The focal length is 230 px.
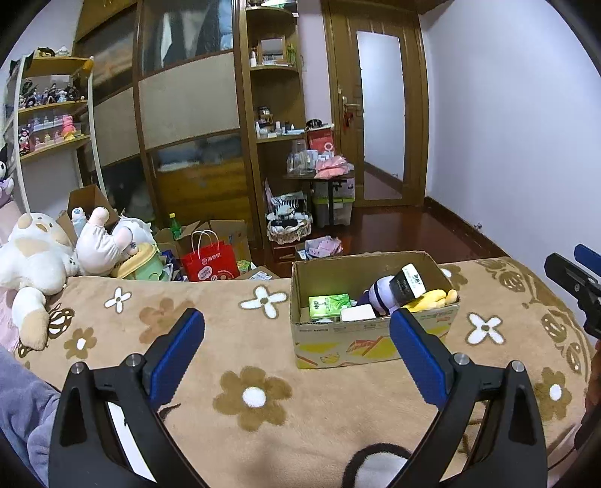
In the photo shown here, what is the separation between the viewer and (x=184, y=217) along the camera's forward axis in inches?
57.39

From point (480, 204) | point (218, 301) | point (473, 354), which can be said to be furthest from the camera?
point (480, 204)

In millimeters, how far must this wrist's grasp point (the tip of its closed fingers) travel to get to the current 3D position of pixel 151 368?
87

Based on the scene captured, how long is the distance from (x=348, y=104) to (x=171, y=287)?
1.805m

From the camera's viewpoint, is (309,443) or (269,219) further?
(269,219)

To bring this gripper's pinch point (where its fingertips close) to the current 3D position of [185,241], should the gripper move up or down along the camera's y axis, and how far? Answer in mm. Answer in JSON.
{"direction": "up", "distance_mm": 56}

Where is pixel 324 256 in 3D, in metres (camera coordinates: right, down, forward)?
(0.142, 0.056, 1.218)

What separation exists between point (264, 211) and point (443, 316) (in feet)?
4.097

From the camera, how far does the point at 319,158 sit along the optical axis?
50.52 inches

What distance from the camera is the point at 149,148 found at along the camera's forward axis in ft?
3.740

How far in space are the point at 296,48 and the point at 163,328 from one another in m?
1.619

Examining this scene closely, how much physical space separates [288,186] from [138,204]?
45.15 inches

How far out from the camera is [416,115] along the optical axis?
5.408 ft

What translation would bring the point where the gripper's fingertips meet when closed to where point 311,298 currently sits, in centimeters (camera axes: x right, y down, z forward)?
(2.6, 6.2, 28.4)

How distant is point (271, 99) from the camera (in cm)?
129.1

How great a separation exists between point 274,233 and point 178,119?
90.5cm

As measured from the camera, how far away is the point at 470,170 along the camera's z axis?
4.433 ft

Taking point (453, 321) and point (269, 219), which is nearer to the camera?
point (453, 321)

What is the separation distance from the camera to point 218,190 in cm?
139.0

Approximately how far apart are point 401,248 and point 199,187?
1398 millimetres

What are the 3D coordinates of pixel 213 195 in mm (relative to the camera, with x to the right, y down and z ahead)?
(-539, -323, 1406)

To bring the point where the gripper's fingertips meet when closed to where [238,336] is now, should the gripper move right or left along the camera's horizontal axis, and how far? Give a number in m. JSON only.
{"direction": "left", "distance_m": 0.106}

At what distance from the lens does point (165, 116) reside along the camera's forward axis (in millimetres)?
1056

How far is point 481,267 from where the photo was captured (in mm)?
460

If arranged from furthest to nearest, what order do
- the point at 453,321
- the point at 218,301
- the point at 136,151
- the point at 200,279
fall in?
the point at 136,151
the point at 200,279
the point at 218,301
the point at 453,321

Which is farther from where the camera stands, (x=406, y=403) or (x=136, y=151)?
(x=136, y=151)

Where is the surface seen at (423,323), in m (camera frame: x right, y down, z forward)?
(0.172, 0.106, 0.271)
